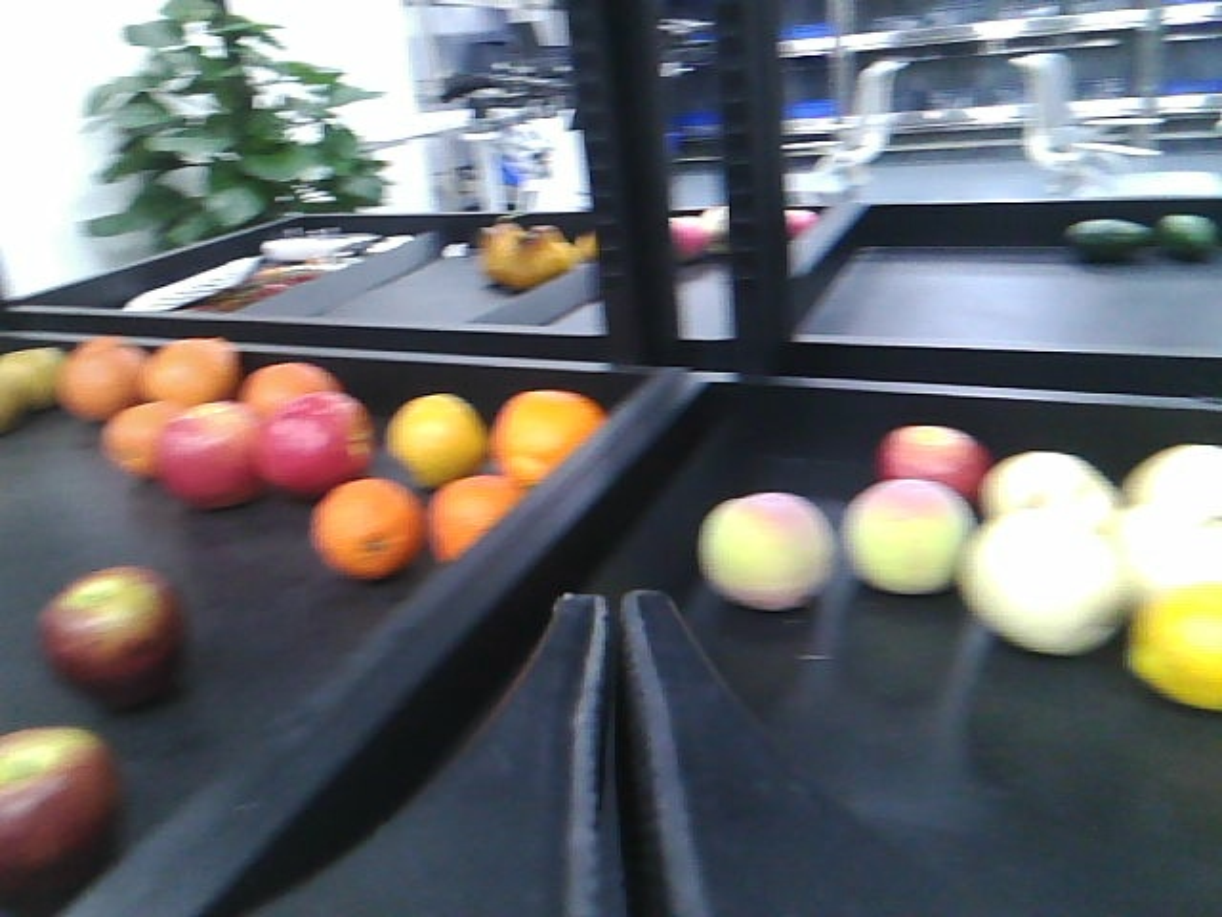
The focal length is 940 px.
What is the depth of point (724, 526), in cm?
62.6
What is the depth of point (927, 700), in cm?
54.1
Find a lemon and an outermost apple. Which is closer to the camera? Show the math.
Lemon: pixel (434, 434), depth ≈ 81.9 cm
Outermost apple: pixel (111, 629), depth ≈ 55.8 cm
Comparison: 55.8 < 81.9
Closer to the camera: outermost apple
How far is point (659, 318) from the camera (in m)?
0.937
